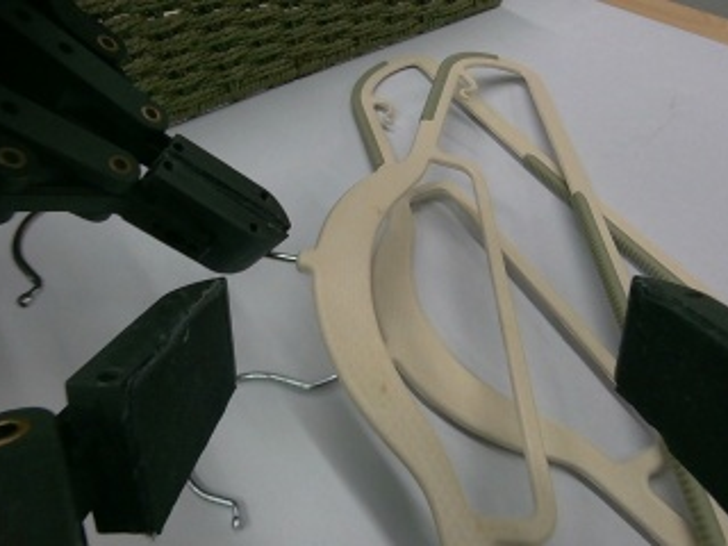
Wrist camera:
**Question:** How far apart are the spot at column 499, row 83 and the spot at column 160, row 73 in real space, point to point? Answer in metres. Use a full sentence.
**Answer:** As the crow flies, the spot at column 499, row 83 to the spot at column 160, row 73 is 0.206m.

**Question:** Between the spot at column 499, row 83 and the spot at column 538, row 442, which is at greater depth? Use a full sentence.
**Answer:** Of the spot at column 499, row 83 and the spot at column 538, row 442, the one farther from the camera is the spot at column 499, row 83.

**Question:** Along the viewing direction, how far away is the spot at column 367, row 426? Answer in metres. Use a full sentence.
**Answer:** Relative to the camera, the spot at column 367, row 426 sits at a depth of 0.171m.

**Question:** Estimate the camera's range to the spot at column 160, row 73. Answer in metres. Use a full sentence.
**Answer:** The spot at column 160, row 73 is at a depth of 0.283m.

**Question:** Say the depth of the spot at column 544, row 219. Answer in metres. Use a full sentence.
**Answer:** In camera coordinates, the spot at column 544, row 219 has a depth of 0.232m.

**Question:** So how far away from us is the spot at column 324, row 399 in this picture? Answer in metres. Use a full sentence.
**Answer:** The distance between the lens and the spot at column 324, row 399 is 0.179m.

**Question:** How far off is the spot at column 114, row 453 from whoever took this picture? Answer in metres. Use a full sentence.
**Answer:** In camera coordinates, the spot at column 114, row 453 has a depth of 0.065m.

